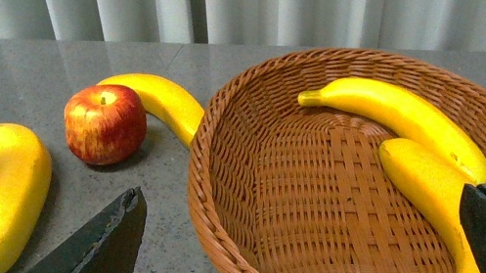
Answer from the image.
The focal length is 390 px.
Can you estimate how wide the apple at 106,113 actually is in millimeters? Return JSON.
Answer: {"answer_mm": 68}
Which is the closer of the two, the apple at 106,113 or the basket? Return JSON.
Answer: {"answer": "basket"}
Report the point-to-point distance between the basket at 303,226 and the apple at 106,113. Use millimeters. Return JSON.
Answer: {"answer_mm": 190}
